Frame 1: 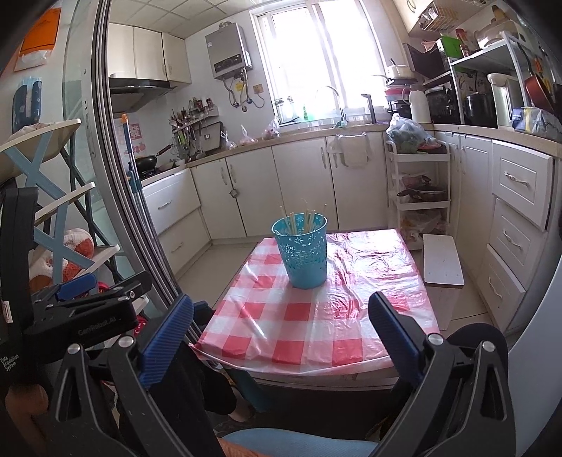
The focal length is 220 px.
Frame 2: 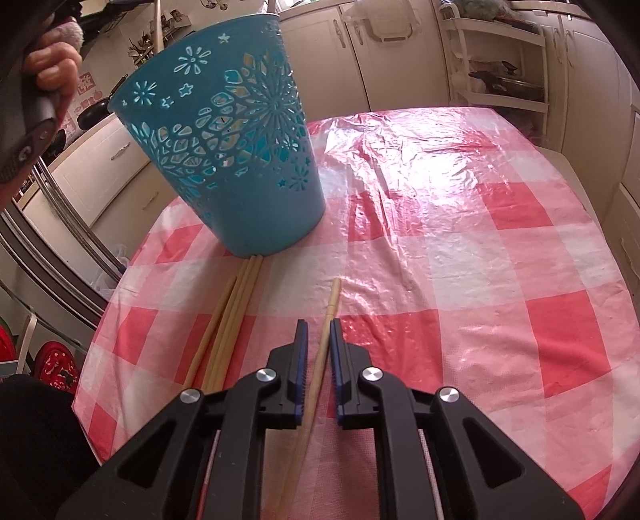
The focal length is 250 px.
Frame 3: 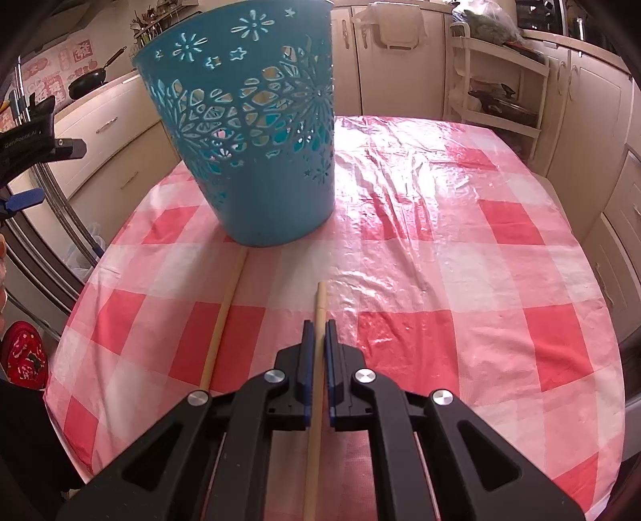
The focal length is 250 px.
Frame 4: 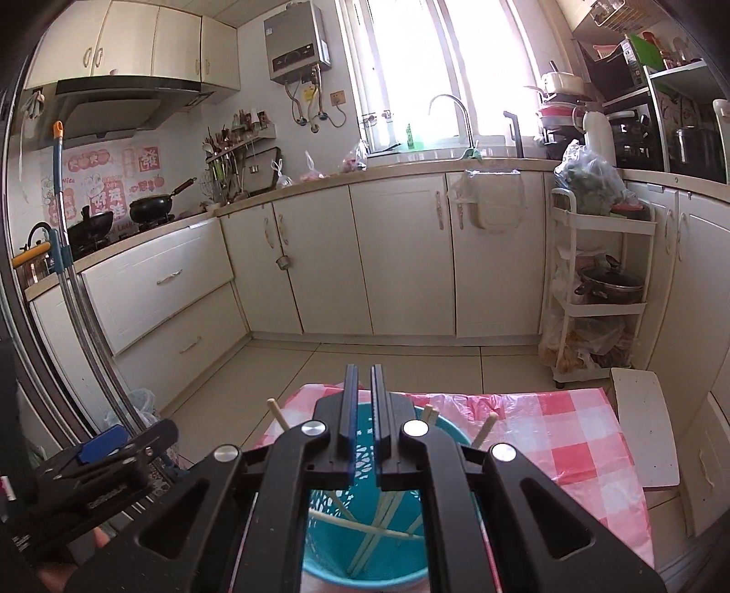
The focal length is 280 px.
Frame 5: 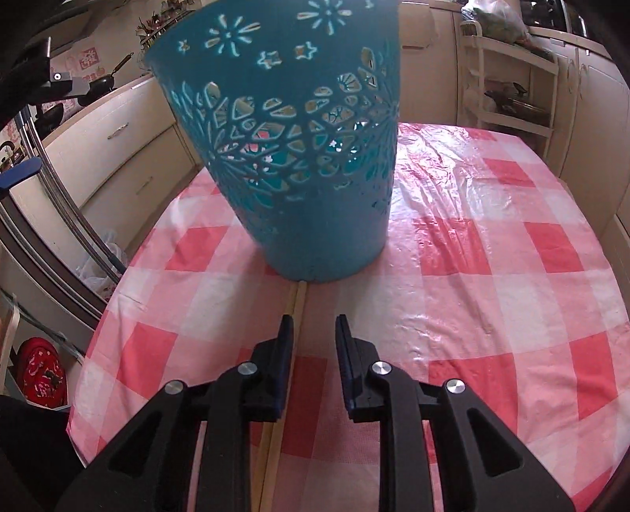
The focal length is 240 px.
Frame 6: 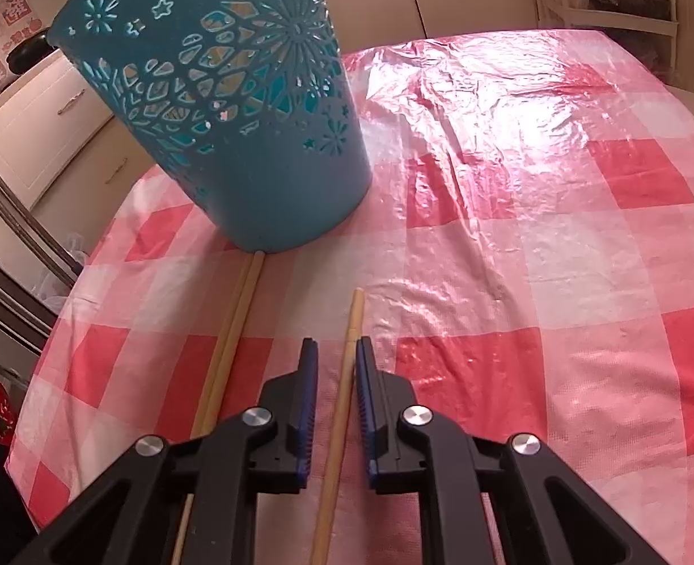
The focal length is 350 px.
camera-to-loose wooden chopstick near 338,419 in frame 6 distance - 120 millimeters
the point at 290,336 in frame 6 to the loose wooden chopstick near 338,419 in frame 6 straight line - 45 millimeters
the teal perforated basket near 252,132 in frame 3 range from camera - 108 millimeters
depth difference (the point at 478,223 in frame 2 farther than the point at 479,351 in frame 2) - 48 millimeters
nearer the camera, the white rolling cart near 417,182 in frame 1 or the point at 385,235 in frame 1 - the point at 385,235 in frame 1
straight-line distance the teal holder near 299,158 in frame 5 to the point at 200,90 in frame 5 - 47 millimeters
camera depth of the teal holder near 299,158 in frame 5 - 87 millimeters
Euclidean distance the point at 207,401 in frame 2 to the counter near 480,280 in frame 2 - 147 millimeters
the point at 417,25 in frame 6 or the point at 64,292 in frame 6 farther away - the point at 417,25 in frame 6
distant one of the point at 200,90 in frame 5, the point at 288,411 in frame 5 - the point at 288,411 in frame 5
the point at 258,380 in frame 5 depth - 76 millimeters
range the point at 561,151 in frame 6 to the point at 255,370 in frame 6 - 194 millimeters
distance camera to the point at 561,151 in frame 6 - 158 millimeters
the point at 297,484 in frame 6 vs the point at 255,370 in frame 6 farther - the point at 255,370 in frame 6
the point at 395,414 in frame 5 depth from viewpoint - 57 millimeters
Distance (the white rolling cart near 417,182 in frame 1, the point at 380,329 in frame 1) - 1377 millimeters
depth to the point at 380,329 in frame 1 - 95 millimeters
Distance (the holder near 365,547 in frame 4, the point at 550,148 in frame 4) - 1584 millimeters
